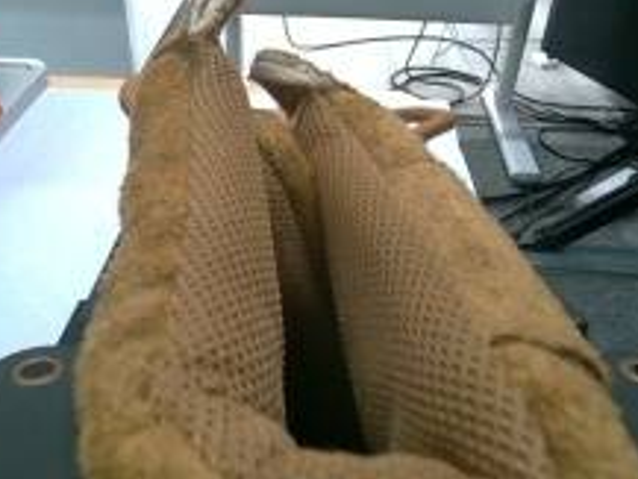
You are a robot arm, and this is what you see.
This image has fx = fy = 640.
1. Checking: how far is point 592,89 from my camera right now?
1.89 m
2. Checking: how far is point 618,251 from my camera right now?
1.33 m
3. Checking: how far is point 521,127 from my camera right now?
1.73 m
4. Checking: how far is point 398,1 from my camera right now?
1.65 m
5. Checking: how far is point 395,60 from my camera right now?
2.06 m
